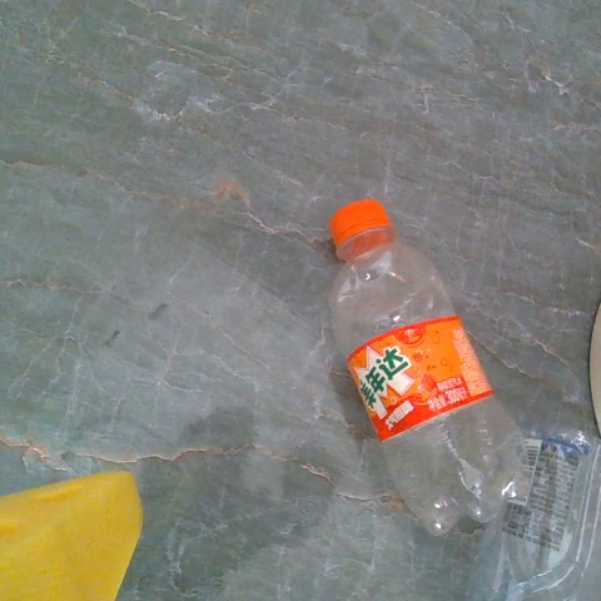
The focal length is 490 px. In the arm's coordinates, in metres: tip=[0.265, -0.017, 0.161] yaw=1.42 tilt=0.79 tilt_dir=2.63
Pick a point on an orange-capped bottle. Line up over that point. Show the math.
Orange-capped bottle: pixel (416, 377)
Going straight down, the gripper lands at: (275, 457)
Error right in the image ≈ 0.051 m
Error up in the image ≈ 0.033 m
Image right, in the arm's axes = (cos(yaw), sin(yaw)) = (cos(1.42), sin(1.42)) = (0.150, 0.989)
Image up, in the arm's axes = (-sin(yaw), cos(yaw)) = (-0.989, 0.150)
Move = error right × image right + error up × image up = 0.051 × (0.150, 0.989) + 0.033 × (-0.989, 0.150) = (-0.025, 0.055) m
New position = tip + move = (0.265, -0.017) + (-0.025, 0.055) = (0.240, 0.038) m
Distance to move = √((-0.025)² + 0.055²) = 0.060 m
Lined up already (within 0.02 m)? 0.060 ≥ 0.02, so no
